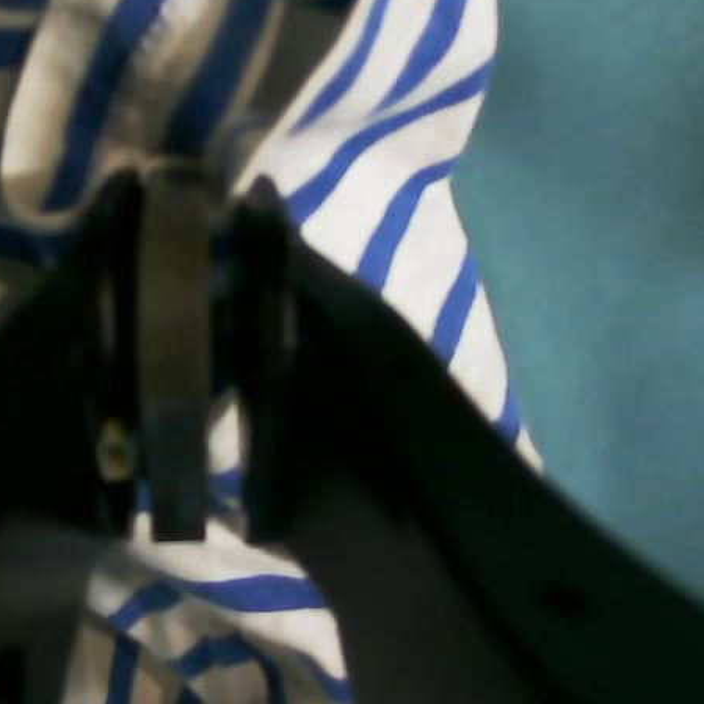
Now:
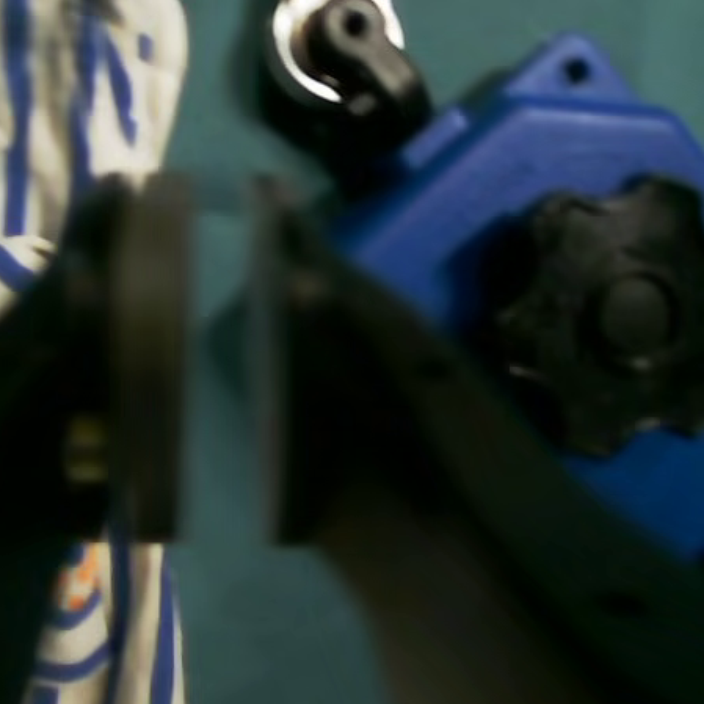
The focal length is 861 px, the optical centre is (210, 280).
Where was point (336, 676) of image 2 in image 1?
out of view
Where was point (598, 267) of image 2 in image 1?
out of view
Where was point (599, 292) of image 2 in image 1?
out of view
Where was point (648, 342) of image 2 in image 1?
out of view
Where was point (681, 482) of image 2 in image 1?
out of view
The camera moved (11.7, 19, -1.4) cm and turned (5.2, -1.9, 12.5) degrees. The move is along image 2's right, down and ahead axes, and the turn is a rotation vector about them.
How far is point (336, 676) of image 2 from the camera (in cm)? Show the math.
In image 1: out of view, so can't triangulate
Estimated depth: about 25.0 cm
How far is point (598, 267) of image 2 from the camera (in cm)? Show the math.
In image 1: out of view, so can't triangulate
Estimated depth: about 18.6 cm
